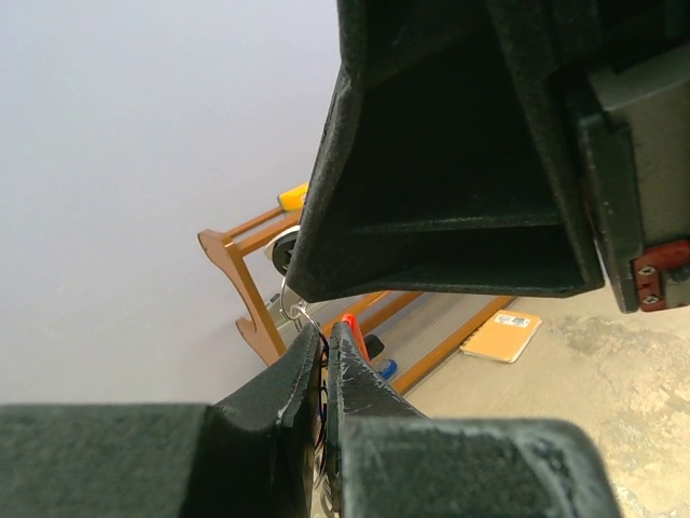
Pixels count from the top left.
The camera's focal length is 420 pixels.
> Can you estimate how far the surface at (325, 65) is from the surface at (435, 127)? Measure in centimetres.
Roughly 66.1 centimetres in a straight line.
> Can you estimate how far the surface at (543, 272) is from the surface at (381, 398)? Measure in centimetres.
Roughly 4.4 centimetres in a straight line.
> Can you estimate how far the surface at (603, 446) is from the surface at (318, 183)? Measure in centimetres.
Roughly 46.4 centimetres in a straight line.
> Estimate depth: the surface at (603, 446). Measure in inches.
Roughly 16.3 inches from the viewpoint.
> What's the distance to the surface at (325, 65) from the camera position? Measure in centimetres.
It's about 66.6 centimetres away.
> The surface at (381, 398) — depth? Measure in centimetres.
It's 8.4 centimetres away.
